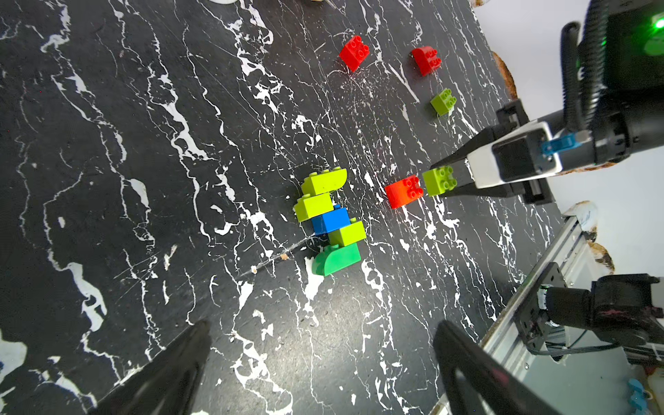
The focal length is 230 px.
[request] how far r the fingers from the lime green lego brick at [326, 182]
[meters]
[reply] Around 0.170 m
